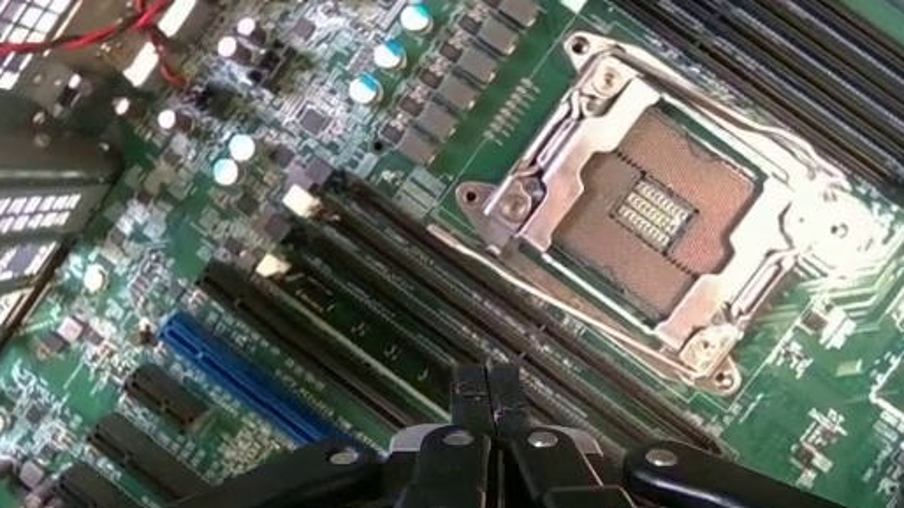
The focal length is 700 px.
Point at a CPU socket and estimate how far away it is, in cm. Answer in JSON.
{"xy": [639, 199], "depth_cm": 20.7}
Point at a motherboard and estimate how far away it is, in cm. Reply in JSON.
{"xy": [533, 108], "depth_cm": 21.0}
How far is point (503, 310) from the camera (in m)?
0.207
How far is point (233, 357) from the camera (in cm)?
21.3
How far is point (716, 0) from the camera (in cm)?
20.2
